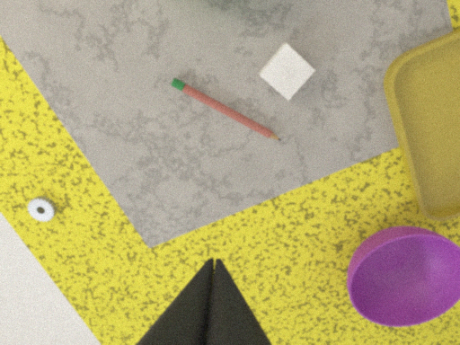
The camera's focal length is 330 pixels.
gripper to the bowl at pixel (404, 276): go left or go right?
Right
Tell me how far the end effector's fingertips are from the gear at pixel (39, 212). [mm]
405 millimetres
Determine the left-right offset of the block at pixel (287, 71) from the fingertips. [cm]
6.3 centimetres to the right
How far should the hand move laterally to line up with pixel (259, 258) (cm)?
4.4 centimetres to the right
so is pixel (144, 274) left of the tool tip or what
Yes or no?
Yes
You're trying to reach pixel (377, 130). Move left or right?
Right
